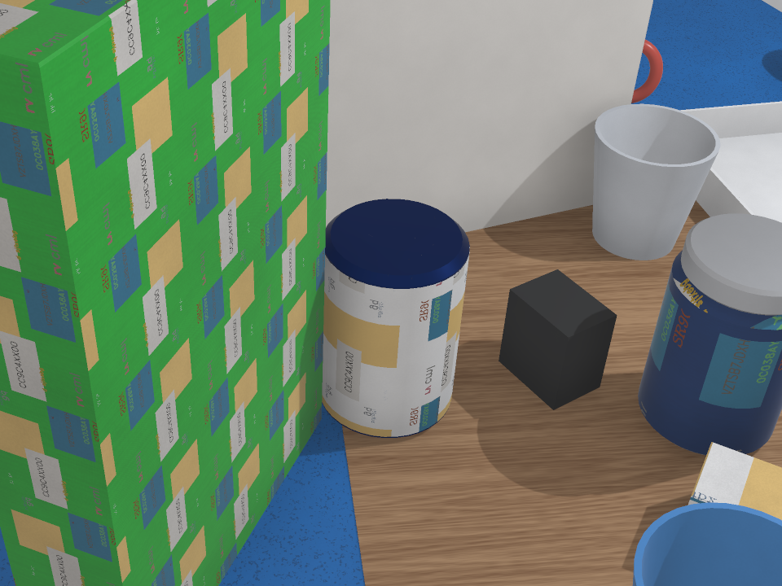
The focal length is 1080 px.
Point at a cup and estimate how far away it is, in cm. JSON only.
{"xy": [643, 190], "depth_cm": 67.9}
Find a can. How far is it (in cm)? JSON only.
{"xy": [392, 316], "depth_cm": 52.4}
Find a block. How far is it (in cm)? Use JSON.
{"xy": [556, 338], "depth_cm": 58.1}
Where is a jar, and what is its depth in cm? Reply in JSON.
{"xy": [719, 338], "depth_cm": 53.1}
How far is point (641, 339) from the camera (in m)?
0.658
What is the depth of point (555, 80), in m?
0.690
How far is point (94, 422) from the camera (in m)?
0.347
